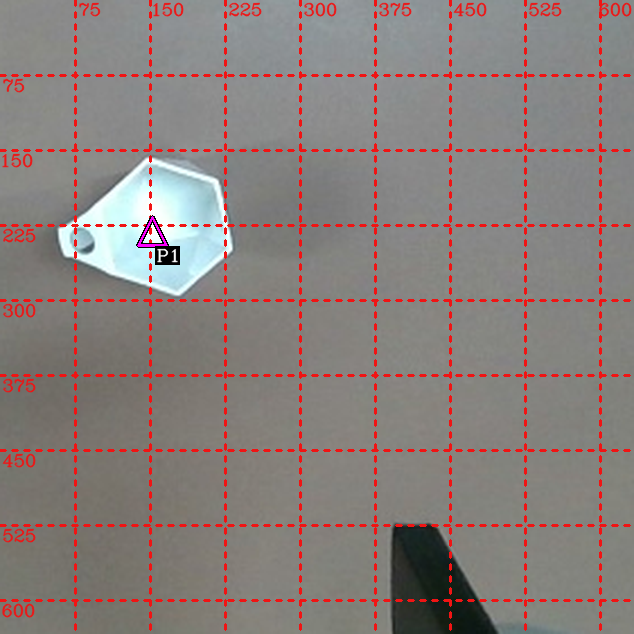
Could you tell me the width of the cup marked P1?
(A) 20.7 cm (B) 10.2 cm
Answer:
(B)
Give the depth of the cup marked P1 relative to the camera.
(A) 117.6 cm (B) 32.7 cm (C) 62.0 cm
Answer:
(C)
